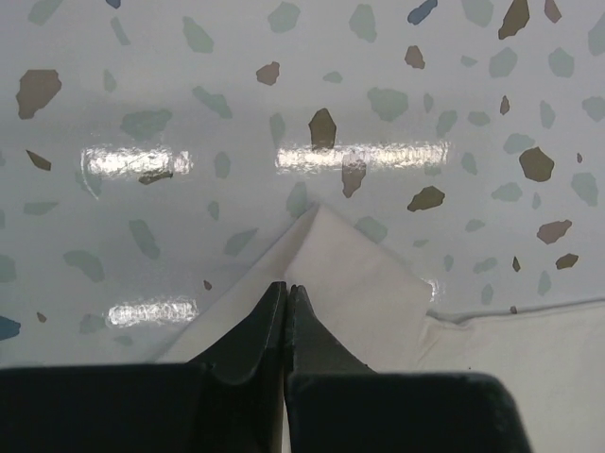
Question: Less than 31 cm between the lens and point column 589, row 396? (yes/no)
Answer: yes

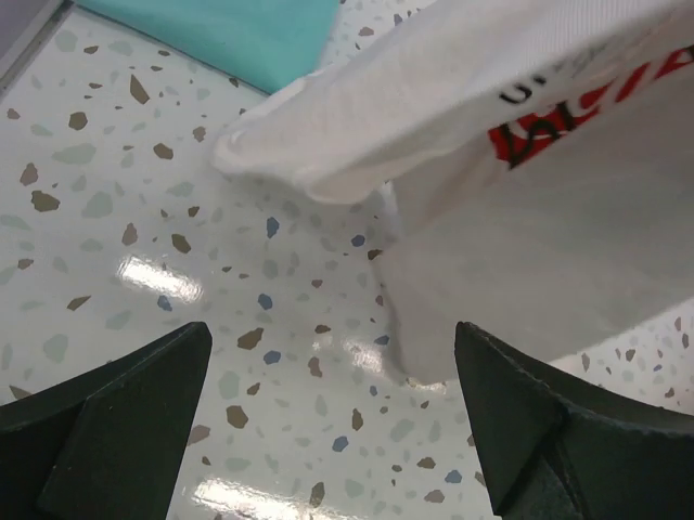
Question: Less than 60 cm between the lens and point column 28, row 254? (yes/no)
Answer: yes

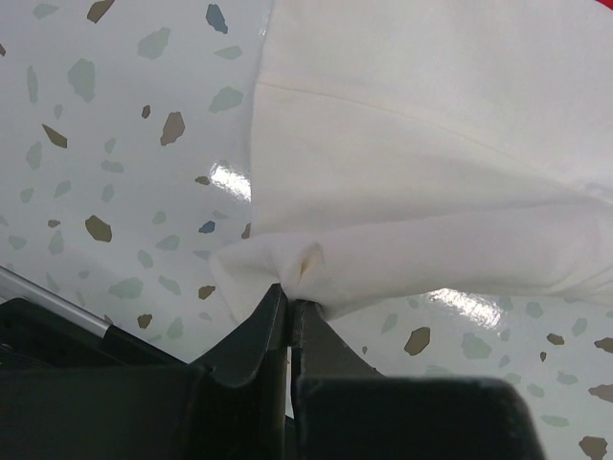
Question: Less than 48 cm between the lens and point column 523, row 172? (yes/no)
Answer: yes

